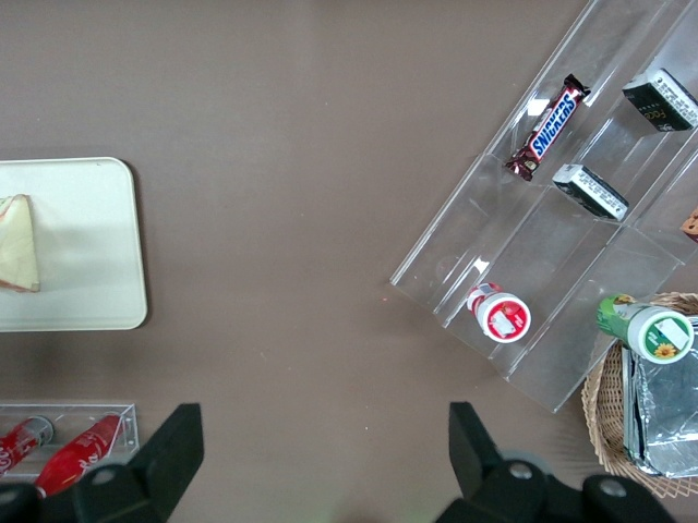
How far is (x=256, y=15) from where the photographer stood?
0.579 metres

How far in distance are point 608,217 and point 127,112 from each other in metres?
0.630

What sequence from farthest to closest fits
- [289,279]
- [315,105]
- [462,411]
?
[289,279], [315,105], [462,411]

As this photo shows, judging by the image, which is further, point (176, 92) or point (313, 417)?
point (313, 417)

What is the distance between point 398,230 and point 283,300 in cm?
19.8

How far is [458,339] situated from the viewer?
0.633 m

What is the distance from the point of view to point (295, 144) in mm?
602

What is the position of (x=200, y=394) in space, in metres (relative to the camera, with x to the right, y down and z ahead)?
(-0.240, 0.212, 0.671)

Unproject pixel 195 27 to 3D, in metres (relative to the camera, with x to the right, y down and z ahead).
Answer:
(-0.214, -0.310, 0.585)

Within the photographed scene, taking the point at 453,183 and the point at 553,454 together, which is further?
the point at 553,454

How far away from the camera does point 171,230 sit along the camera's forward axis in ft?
2.075

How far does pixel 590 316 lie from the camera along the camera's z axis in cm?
57.4

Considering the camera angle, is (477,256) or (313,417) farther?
(313,417)

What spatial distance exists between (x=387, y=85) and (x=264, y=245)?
0.281 metres

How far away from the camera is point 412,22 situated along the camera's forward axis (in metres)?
0.569

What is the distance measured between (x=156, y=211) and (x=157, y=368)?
0.794 feet

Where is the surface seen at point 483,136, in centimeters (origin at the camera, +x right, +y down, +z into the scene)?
(17.3, -16.5, 58.7)

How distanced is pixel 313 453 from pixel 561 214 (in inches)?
20.07

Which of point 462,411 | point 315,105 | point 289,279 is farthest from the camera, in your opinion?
point 289,279

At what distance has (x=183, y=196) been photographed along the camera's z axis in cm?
62.3

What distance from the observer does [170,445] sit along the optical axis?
4.56 inches

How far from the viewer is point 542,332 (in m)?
0.576

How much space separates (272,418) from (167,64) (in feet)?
1.752
